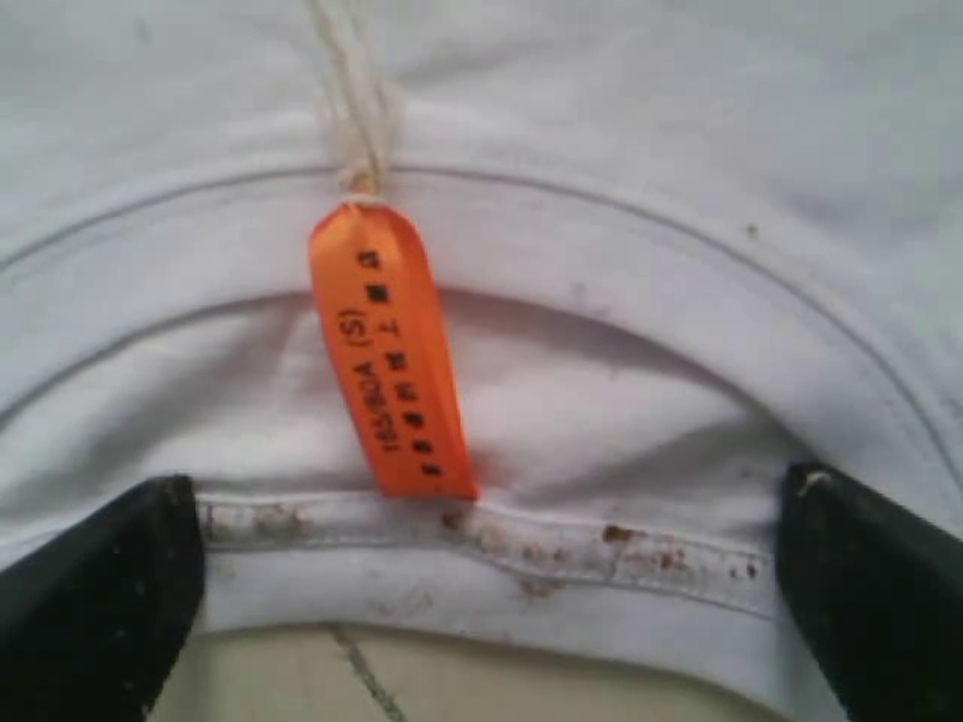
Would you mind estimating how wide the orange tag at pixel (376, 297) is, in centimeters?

I'd say 1.6 centimeters.

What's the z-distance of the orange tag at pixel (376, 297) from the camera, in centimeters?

It's roughly 10.0 centimeters from the lens.

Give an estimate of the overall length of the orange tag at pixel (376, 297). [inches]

Roughly 1.8 inches at its longest.

